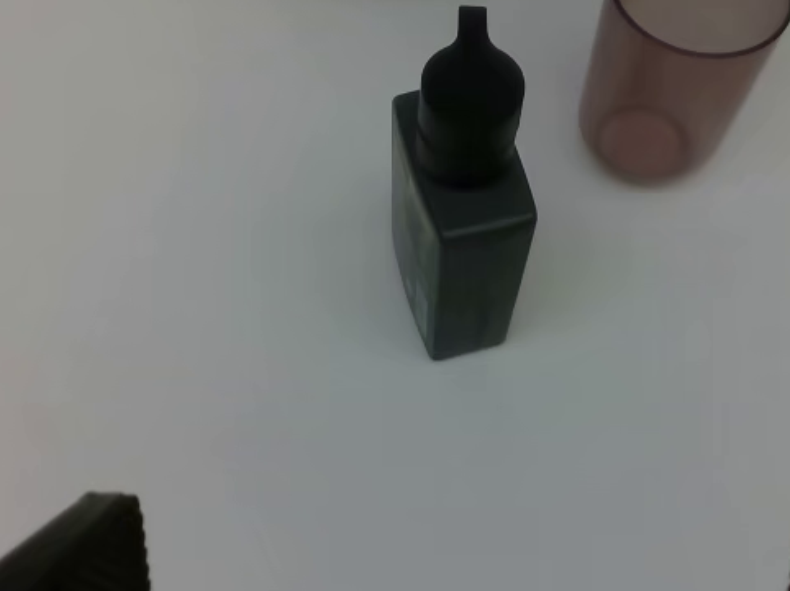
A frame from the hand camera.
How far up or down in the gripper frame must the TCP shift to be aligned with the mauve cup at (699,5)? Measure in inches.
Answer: Up: 0.8 inches.
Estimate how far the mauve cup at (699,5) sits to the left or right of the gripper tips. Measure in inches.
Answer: Right: 3.8 inches.
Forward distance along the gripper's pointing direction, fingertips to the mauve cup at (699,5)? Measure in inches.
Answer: 11.5 inches.
